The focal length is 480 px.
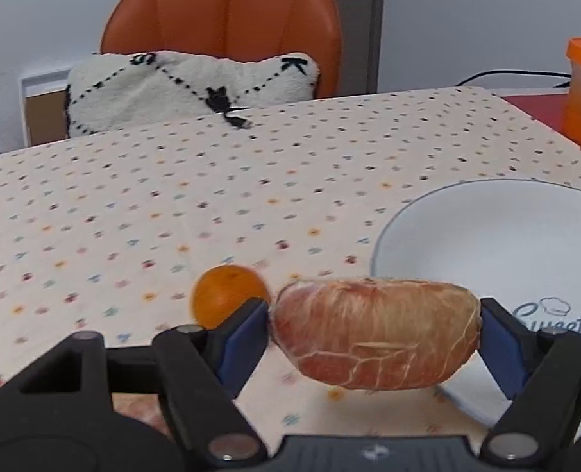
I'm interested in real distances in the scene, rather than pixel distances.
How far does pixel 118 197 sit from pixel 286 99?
1.579 ft

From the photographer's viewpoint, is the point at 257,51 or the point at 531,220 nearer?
the point at 531,220

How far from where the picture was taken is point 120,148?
0.437 meters

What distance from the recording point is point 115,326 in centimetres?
25.3

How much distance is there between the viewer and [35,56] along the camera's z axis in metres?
1.400

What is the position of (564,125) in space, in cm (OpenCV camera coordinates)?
(30.6, -12.3, 46.4)

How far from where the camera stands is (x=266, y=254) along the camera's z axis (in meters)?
0.302

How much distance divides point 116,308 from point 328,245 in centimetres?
13.9

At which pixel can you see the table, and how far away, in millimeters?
[123, 202], 358 millimeters

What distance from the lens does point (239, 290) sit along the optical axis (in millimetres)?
228

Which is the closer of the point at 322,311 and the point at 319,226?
the point at 322,311

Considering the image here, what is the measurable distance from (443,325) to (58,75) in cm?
168.8

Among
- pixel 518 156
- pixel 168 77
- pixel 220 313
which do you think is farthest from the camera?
pixel 168 77

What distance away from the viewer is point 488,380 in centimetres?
20.0

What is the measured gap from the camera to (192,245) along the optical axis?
12.24 inches

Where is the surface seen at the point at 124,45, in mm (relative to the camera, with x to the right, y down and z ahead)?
(-329, -348, 819)

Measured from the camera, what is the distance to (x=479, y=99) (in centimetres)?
52.6

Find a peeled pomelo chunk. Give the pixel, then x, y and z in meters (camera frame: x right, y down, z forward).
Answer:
(376, 333), at (0.024, 0.028, 0.132)

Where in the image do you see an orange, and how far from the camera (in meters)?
[226, 295], 0.226 meters

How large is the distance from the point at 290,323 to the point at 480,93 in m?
0.507
